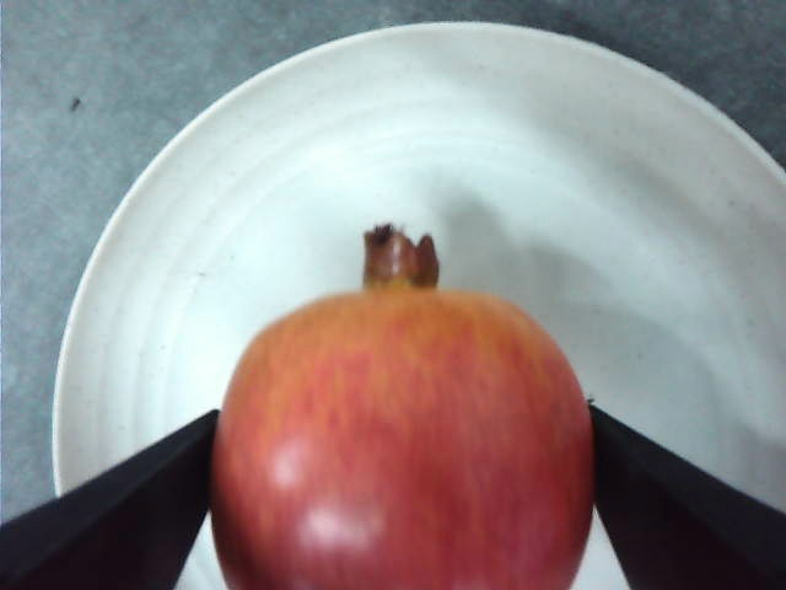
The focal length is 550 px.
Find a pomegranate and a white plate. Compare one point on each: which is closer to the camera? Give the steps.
Pomegranate: pixel (402, 448), depth ≈ 8.3 cm
White plate: pixel (580, 189), depth ≈ 14.6 cm
Comparison: 8.3 < 14.6
Closer to the camera: pomegranate
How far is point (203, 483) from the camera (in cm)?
11.0
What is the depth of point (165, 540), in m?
0.097
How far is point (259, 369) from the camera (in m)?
0.098
